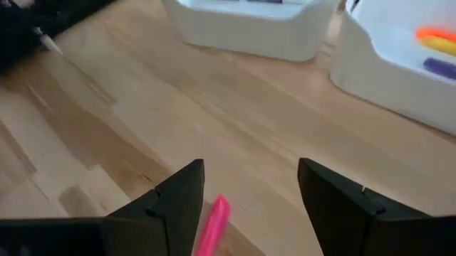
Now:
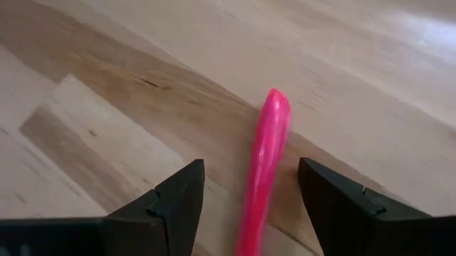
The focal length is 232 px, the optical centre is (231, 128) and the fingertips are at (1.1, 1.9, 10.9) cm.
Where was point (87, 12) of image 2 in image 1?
[118, 124]
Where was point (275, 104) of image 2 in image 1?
[220, 206]
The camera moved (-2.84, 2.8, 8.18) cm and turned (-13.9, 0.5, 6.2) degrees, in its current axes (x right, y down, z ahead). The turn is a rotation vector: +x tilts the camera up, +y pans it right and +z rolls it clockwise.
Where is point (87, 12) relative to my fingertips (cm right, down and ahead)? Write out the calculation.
Match in image 1: (118, 124)
Lens distortion: small
Corrected for the turn = (118, 124) rotated by (13.9, -0.5, -6.2) degrees = (109, 79)
Parallax in y = 79 - 12 = 67 px
Pixels from centre = 79 - 128 = -49 px
Depth = (focal length * move down - pixels from centre * move ahead) / parallax = (232 * 2.8 - (-49) * 8.18) / 67 = (649.6 - (-400.82)) / 67 = 1050.42 / 67 = 15.7 cm
Right of the camera ~ -9.9 cm
Down from the camera ~ -8.0 cm
From the fingertips = (right, down, depth) - fingertips = (-9.9, -8.0, 15.7) - (1.1, 1.9, 10.9) = (-11.0, -9.9, 4.8) cm
Would the fingertips close on that exact spot? no
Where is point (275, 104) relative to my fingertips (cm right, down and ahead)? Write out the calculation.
Match in image 1: (220, 206)
Lens distortion: small
Corrected for the turn = (220, 206) rotated by (13.9, -0.5, -6.2) degrees = (224, 148)
Parallax in x = 224 - 275 = -51 px
Pixels from centre = 224 - 231 = -7 px
Depth = (focal length * move right - pixels from centre * move ahead) / parallax = (232 * (-2.84) - (-7) * 8.18) / (-51) = (-658.88 - (-57.26)) / (-51) = -601.62 / (-51) = 11.8 cm
Right of the camera = (x - centre x) * depth / focal length = (275 - 231) * 11.8 / 232 = 2.2 cm
Down from the camera = (y - centre y) * depth / focal length = (104 - 128) * 11.8 / 232 = -1.2 cm
From the fingertips = (right, down, depth) - fingertips = (2.2, -1.2, 11.8) - (1.1, 1.9, 10.9) = (1.1, -3.1, 0.9) cm
Would the fingertips close on that exact spot? no
